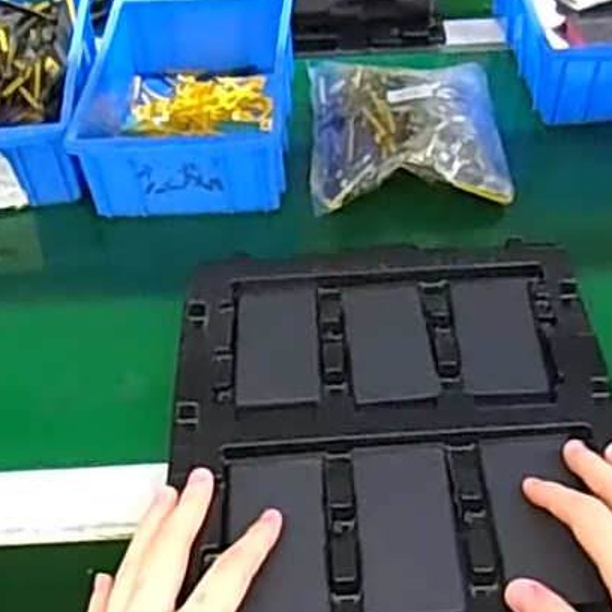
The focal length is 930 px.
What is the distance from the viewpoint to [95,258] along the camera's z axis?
0.67m

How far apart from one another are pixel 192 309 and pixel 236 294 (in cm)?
2.6

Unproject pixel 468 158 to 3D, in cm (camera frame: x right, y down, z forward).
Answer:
(10.5, -9.5, 59.9)

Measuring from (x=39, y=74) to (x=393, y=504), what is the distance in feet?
1.37

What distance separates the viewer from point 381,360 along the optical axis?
49.1 cm

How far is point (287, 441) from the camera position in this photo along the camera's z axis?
1.491 feet

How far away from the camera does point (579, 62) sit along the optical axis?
2.118 feet

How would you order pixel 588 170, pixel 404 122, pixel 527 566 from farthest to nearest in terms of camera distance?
pixel 588 170
pixel 404 122
pixel 527 566

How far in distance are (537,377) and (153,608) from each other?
8.82 inches

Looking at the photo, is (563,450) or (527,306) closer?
(563,450)

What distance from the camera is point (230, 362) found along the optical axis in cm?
49.7

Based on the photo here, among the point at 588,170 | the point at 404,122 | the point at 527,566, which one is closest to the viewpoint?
the point at 527,566

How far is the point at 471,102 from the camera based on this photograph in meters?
0.64

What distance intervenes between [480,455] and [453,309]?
105 mm

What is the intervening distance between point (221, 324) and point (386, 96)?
0.749 feet

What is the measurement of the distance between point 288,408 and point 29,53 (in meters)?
0.38

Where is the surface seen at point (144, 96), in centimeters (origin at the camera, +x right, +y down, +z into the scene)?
(-12.5, -16.2, 74.1)

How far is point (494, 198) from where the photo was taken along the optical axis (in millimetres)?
605

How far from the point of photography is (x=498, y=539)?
0.40 meters

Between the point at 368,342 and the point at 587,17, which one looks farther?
the point at 587,17

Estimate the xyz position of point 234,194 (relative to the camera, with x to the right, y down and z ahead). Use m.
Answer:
(-0.046, -0.073, 0.618)

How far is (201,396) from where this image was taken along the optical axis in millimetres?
480

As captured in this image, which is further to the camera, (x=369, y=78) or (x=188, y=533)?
(x=369, y=78)
